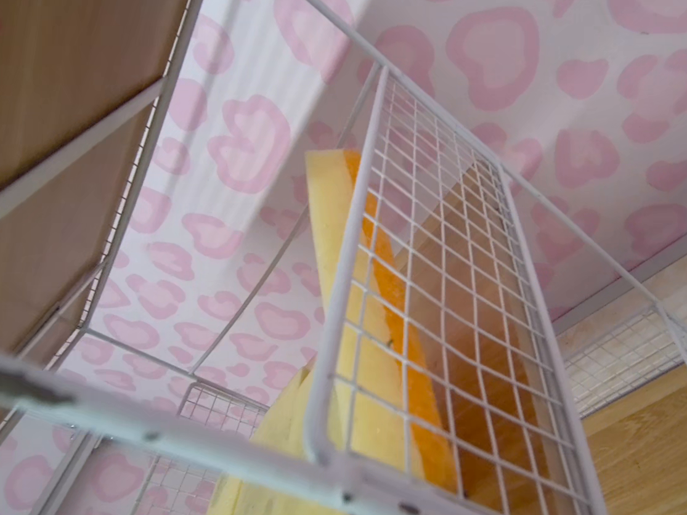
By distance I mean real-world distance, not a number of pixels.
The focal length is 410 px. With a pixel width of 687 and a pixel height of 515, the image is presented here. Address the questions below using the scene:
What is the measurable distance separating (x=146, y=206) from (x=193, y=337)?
0.207 metres

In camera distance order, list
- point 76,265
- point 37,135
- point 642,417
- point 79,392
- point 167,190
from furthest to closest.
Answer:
point 167,190
point 642,417
point 76,265
point 37,135
point 79,392

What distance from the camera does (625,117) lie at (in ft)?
1.032

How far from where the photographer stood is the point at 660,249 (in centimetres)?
37.6

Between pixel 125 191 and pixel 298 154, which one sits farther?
pixel 298 154

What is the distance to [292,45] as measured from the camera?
348 millimetres

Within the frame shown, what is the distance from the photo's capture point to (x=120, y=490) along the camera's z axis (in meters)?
0.747

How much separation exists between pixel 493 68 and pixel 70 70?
0.278 metres

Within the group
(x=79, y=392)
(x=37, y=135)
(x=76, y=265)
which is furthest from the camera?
(x=76, y=265)

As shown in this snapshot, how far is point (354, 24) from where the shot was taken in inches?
12.86

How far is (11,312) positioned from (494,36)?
0.329 meters

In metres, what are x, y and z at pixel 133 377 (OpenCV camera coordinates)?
(-0.322, 0.181, 0.714)

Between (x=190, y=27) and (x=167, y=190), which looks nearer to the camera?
(x=190, y=27)

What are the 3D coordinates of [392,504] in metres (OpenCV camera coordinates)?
(0.008, 0.036, 0.062)

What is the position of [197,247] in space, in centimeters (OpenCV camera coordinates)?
(-16.0, -0.9, 50.9)

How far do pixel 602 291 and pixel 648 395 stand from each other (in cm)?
13.9

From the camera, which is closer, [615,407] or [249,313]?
[615,407]

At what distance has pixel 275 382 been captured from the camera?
658 mm

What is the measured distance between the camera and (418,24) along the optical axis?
0.315m

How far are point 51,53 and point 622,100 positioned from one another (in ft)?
1.170

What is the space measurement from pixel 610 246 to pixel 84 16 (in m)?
0.433

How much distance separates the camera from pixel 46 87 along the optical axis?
0.139 meters

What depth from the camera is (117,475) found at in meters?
0.755
